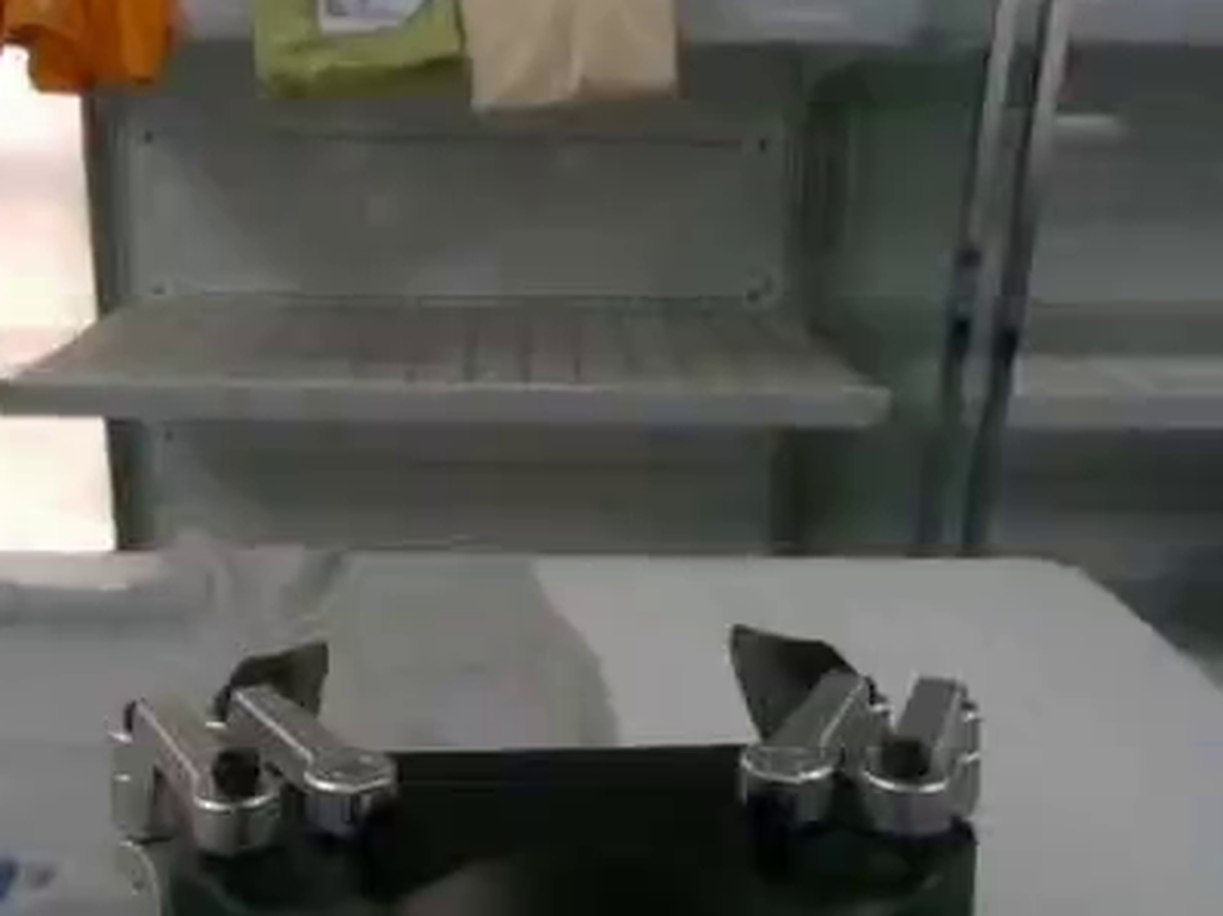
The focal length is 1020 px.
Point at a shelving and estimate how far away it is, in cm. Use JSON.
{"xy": [198, 358], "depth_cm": 109.7}
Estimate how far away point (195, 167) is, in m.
1.313
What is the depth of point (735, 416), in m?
1.013
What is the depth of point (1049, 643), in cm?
42.6
